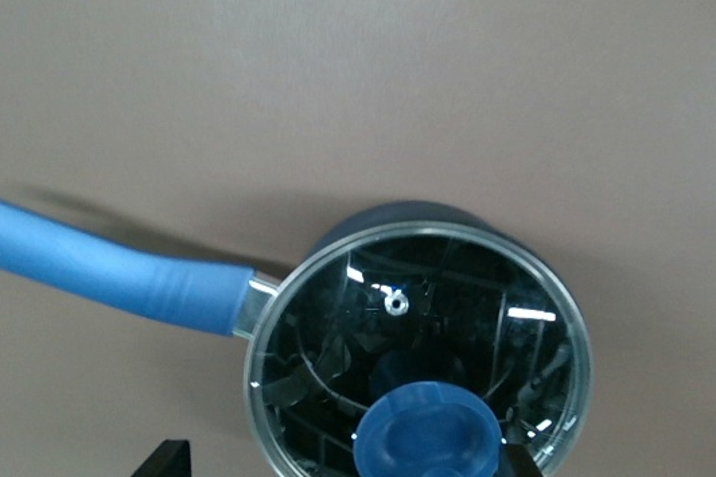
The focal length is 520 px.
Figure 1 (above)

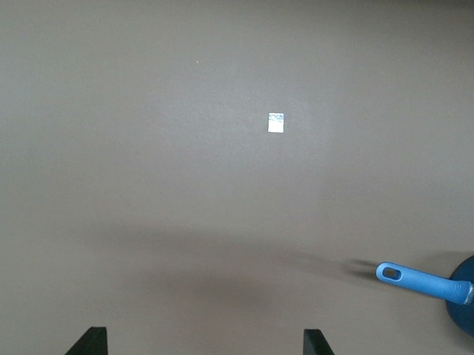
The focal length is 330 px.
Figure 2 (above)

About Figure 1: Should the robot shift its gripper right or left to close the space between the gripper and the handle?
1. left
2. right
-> 1
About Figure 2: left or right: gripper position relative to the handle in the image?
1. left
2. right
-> 1
